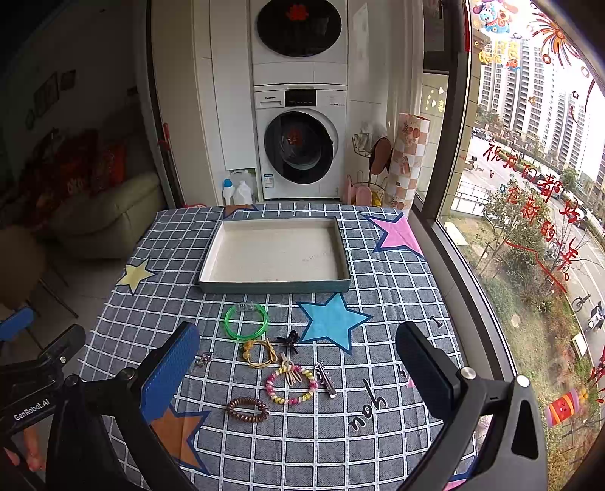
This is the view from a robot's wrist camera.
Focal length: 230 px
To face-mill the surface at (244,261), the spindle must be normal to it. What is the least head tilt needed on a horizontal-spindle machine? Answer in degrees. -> 89
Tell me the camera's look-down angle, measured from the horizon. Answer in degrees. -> 41
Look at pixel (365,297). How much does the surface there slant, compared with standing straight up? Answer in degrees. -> 90
